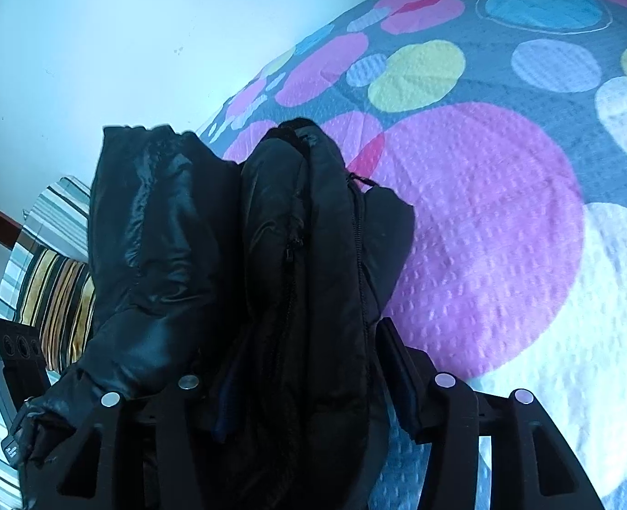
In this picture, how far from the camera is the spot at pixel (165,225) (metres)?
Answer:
0.108
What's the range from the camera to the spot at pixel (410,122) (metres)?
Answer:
0.178
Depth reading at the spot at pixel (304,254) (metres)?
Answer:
0.108
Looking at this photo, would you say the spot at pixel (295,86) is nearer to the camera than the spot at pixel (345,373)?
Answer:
no
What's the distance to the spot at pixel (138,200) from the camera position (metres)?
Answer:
0.109
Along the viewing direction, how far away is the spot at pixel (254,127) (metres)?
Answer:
0.365
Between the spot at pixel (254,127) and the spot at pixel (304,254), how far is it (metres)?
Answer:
0.324
